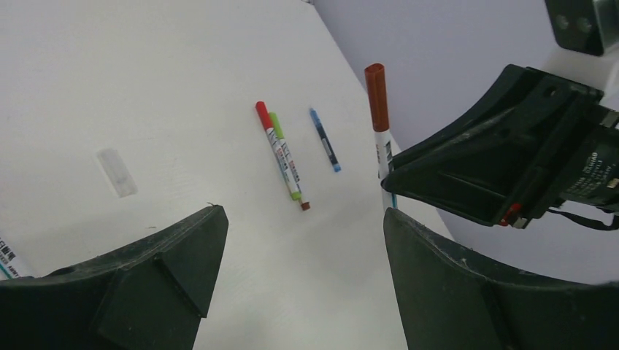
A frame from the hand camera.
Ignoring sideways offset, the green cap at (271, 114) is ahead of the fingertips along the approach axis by 10.0 inches.
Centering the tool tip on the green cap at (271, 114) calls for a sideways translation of 2.2 inches left.
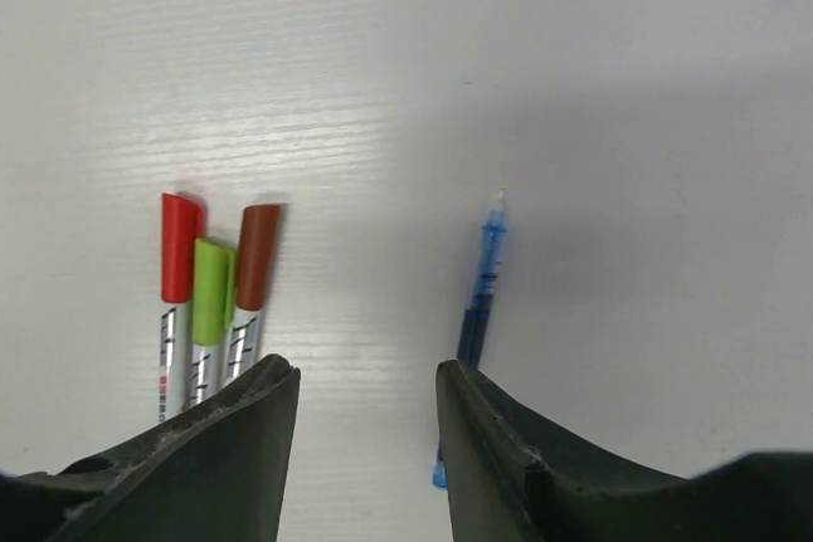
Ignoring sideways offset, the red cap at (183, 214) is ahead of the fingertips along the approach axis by 2.9 inches.
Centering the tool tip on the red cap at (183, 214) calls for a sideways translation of 2.7 inches left.
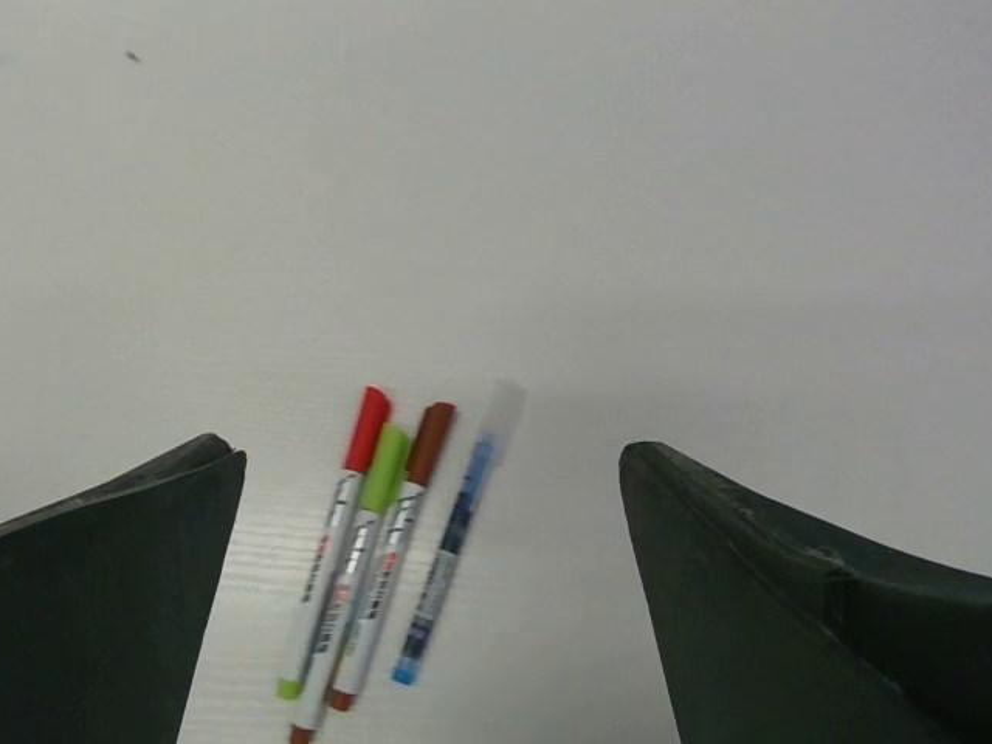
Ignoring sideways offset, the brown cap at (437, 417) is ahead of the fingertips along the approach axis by 4.2 inches.
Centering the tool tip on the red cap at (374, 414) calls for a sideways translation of 1.1 inches left.
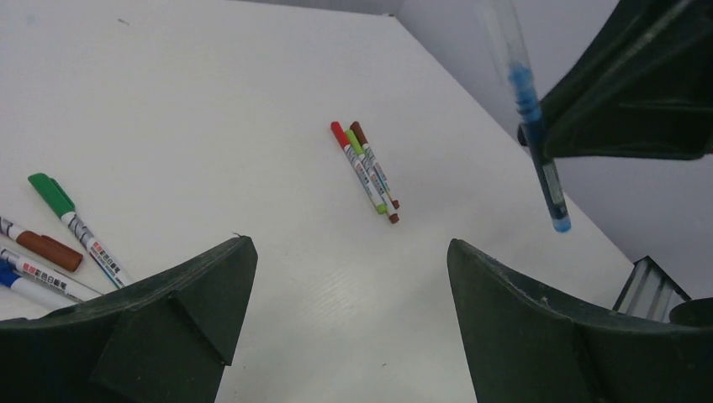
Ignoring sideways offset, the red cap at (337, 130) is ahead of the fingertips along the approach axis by 11.3 inches.
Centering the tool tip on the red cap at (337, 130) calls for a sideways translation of 1.2 inches left.
